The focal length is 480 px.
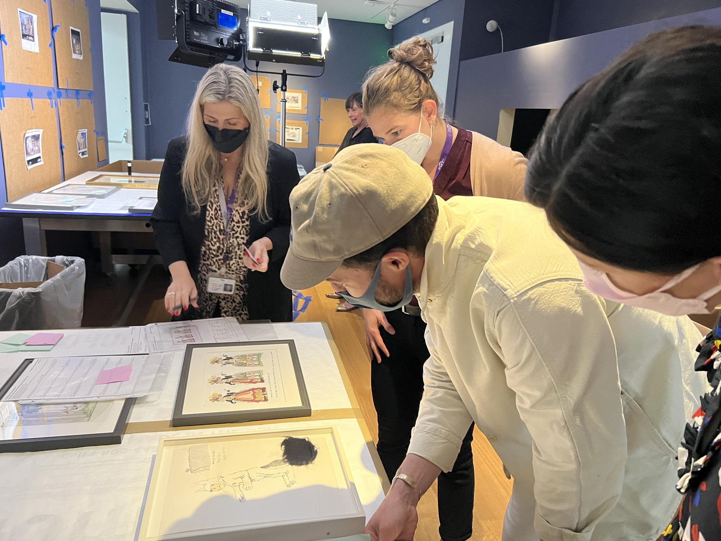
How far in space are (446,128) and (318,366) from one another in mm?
918

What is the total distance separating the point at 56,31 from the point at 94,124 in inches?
35.9

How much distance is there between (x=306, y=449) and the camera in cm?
99

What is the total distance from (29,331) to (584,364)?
152 cm

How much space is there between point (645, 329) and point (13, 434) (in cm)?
119

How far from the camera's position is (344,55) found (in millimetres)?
6641

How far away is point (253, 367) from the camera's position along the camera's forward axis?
1281 mm

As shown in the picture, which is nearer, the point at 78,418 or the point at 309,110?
the point at 78,418

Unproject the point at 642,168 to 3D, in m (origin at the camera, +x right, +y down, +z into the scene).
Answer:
(0.23, -0.08, 0.39)

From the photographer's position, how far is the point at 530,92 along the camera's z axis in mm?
3252

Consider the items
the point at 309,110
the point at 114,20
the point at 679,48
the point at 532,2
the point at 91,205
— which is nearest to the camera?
the point at 679,48

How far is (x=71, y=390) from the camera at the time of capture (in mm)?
1128

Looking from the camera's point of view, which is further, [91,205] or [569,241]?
[91,205]

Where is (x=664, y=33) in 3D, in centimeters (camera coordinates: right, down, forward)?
(26, -21, 42)

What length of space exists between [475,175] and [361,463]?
1.02m

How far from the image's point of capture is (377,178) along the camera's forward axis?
2.56 feet

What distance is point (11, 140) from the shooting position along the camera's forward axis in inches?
92.5

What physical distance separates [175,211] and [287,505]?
1173 millimetres

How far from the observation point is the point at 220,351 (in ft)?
4.44

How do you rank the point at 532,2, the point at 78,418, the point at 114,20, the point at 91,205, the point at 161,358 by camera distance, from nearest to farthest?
the point at 78,418 < the point at 161,358 < the point at 91,205 < the point at 532,2 < the point at 114,20

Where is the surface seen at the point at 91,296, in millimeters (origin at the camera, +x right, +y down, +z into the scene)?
(-1885, 183, 3396)

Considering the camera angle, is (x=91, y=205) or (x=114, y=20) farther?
(x=114, y=20)

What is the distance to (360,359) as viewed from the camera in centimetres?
290
